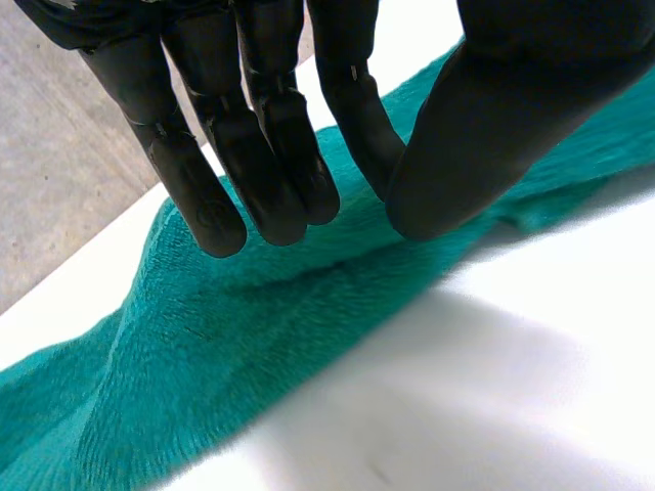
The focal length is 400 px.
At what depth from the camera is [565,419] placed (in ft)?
0.302

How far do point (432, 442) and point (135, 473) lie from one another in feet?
0.350

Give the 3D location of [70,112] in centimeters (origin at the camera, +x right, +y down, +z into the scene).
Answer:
(-31.8, -16.9, 49.1)

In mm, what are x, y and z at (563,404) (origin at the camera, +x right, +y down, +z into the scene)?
(56, 37, 95)

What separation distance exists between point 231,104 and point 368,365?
0.319ft

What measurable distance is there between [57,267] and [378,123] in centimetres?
50.1

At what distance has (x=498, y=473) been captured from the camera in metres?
0.091

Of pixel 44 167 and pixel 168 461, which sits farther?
pixel 44 167

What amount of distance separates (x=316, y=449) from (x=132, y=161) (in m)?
0.531

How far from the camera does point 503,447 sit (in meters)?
0.094

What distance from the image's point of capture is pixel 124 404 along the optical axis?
165 millimetres

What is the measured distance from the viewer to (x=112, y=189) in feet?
1.733

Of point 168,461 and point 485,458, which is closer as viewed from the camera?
point 485,458

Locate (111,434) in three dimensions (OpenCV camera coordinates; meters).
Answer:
(-0.085, 0.073, 0.156)

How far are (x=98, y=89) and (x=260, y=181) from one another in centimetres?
50.2

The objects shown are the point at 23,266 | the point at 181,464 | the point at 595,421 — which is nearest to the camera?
the point at 595,421

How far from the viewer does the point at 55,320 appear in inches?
12.95

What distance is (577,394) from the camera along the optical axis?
3.74 inches

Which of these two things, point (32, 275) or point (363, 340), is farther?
point (32, 275)

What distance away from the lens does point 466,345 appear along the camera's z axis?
0.120 meters

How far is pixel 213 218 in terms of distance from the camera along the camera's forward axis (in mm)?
121

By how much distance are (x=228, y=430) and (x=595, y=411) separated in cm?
10.5

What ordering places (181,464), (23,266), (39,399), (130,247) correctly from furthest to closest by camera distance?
(23,266) > (130,247) > (39,399) > (181,464)
